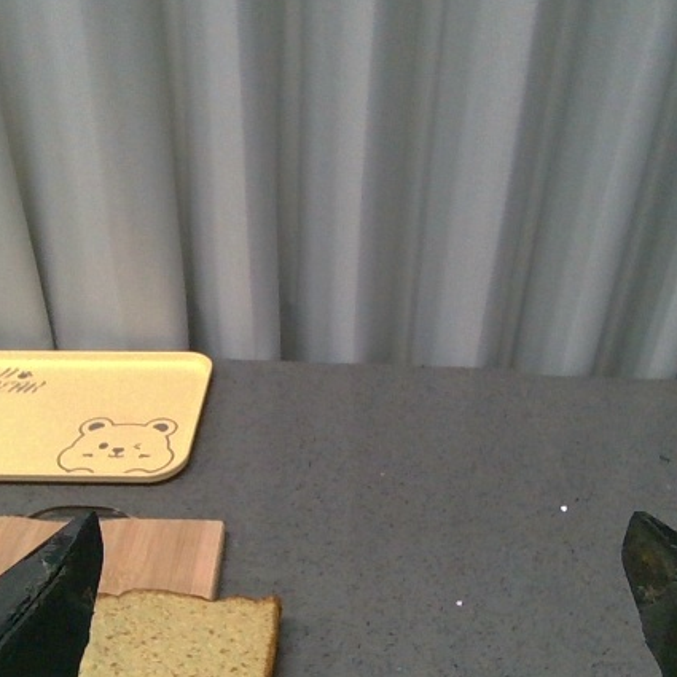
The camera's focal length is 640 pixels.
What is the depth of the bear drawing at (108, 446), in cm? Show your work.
Real span ≈ 9.3 cm
Edge pixels: (70, 446), (169, 446)
Apparent span = 169 − 70 = 99 px
Depth = focal length × real span ÷ apparent span = 640 × 9.3 ÷ 99 = 60.1 cm
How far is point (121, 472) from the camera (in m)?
0.558
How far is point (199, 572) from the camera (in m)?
0.445
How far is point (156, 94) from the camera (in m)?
0.609
